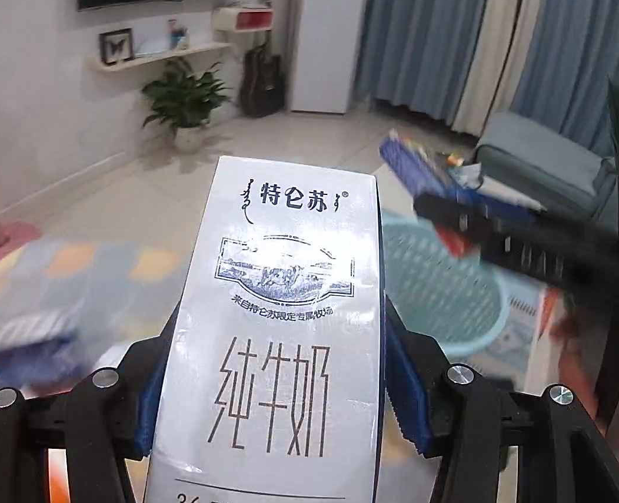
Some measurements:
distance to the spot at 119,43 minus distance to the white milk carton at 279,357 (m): 1.29
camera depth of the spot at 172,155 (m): 1.92
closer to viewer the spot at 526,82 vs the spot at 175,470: spot at 175,470
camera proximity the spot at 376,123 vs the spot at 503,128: spot at 503,128
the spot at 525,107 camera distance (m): 2.19
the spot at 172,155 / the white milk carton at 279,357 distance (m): 2.06
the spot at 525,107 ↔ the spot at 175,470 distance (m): 2.90
